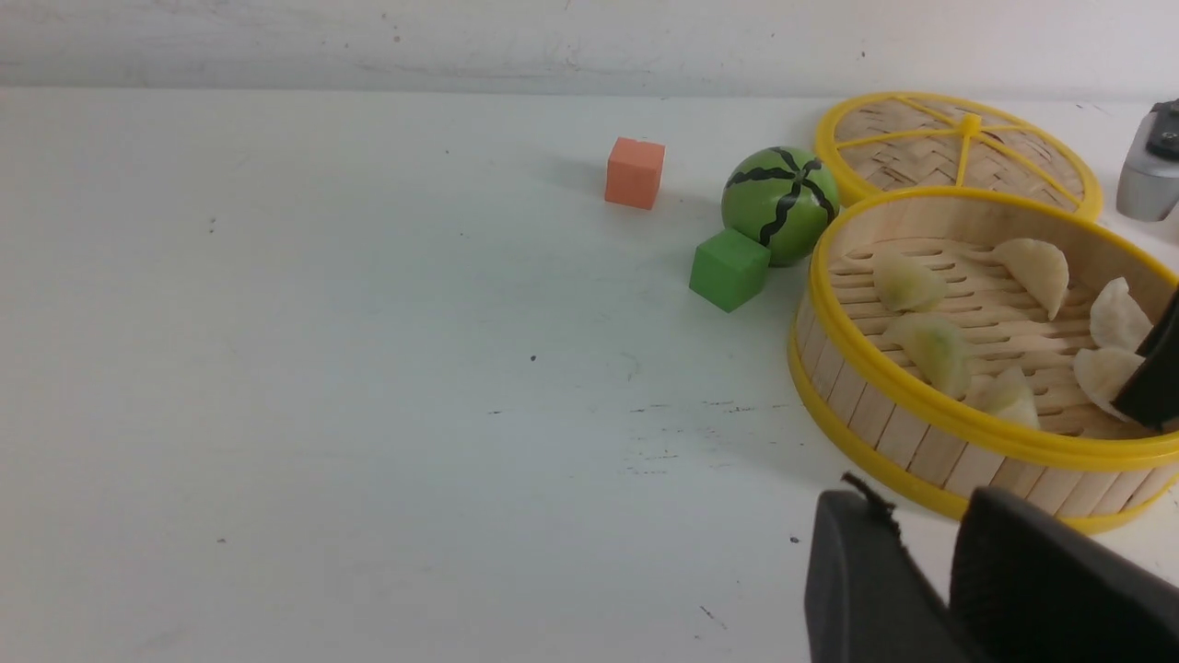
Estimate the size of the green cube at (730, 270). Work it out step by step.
Real span ≈ 5.0 cm
Edge pixels: (695, 251), (761, 287)
Span in the image = √((761 - 695)² + (287 - 251)²) = 75 px
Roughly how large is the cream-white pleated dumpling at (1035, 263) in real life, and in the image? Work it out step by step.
Real span ≈ 4.8 cm
Edge pixels: (1015, 240), (1065, 297)
Span in the image = √((1065 - 1015)² + (297 - 240)²) = 76 px
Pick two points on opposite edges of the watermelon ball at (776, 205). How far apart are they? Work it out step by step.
Real span ≈ 7.1 cm
Edge pixels: (749, 238), (817, 158)
Span in the image = √((817 - 749)² + (238 - 158)²) = 105 px
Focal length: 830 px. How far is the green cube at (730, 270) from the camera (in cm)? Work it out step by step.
Depth = focal length · real span / span in the image = 830 · 5.0 / 75 = 55.3 cm
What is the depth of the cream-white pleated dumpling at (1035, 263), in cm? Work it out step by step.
Depth = focal length · real span / span in the image = 830 · 4.8 / 76 = 52.4 cm
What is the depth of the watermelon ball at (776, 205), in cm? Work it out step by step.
Depth = focal length · real span / span in the image = 830 · 7.1 / 105 = 56.1 cm
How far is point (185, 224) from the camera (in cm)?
55.2
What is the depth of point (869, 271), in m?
0.508
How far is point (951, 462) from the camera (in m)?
0.393
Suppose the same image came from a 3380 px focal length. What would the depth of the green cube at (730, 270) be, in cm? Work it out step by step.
Depth = focal length · real span / span in the image = 3380 · 5.0 / 75 = 225.3 cm
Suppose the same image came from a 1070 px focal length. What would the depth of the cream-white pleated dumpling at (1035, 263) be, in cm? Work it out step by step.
Depth = focal length · real span / span in the image = 1070 · 4.8 / 76 = 67.6 cm
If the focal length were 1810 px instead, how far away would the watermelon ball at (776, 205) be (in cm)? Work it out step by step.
Depth = focal length · real span / span in the image = 1810 · 7.1 / 105 = 122.4 cm
